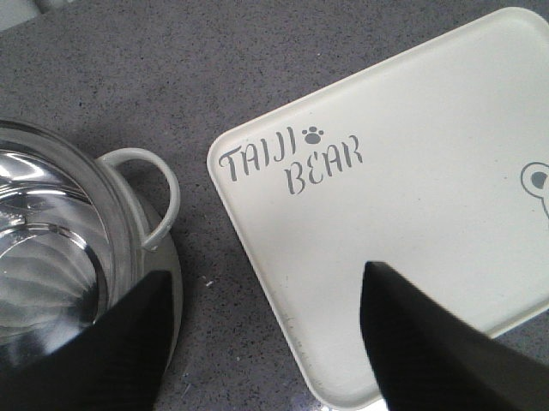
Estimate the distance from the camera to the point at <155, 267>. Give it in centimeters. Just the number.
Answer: 27.9
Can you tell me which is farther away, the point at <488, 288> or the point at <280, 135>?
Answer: point at <280, 135>
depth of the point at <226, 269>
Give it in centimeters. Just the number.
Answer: 37.4
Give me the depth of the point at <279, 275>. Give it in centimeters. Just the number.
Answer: 36.9
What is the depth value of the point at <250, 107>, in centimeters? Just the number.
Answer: 42.8
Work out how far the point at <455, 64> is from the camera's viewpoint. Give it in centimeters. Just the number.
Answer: 43.0
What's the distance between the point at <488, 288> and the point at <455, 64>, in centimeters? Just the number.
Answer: 22.2
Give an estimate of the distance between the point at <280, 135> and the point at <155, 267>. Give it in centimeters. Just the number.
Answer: 19.0
